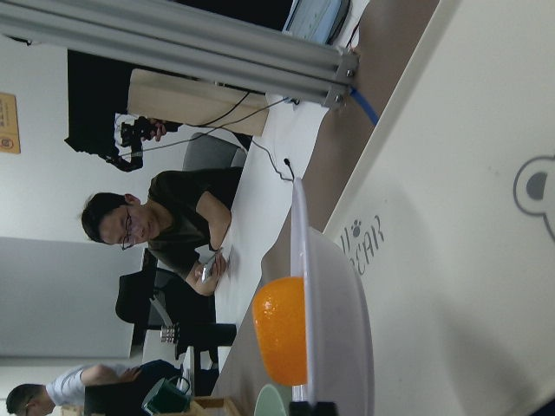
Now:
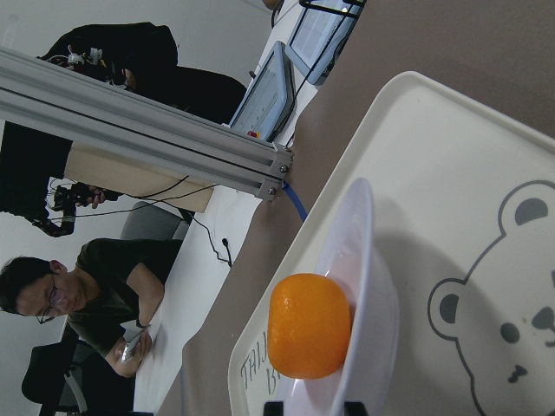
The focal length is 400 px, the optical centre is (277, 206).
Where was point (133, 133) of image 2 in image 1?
[200, 52]
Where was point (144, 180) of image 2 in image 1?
[202, 109]
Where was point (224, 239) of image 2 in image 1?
[285, 159]
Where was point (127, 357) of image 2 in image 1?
[206, 277]
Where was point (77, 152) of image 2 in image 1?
[136, 85]
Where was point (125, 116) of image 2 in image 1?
[190, 35]
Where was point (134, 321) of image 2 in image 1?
[207, 246]
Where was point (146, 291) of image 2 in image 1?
[214, 217]
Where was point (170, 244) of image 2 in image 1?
[231, 171]
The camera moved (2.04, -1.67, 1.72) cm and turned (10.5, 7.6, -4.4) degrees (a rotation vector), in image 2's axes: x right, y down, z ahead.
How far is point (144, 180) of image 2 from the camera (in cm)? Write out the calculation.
Match in image 1: (202, 109)
Lens distortion: small
Corrected for the turn = (202, 109) rotated by (-10.5, -7.6, 4.4) degrees = (153, 175)
Parallax in x = 153 - 144 = 9 px, too small to triangulate
Estimated depth: about 112.9 cm
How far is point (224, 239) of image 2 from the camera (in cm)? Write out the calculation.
Match in image 1: (285, 159)
Lens distortion: small
Corrected for the turn = (285, 159) rotated by (-10.5, -7.6, 4.4) degrees = (233, 231)
Parallax in x = 233 - 224 = 9 px, too small to triangulate
Estimated depth: about 96.3 cm
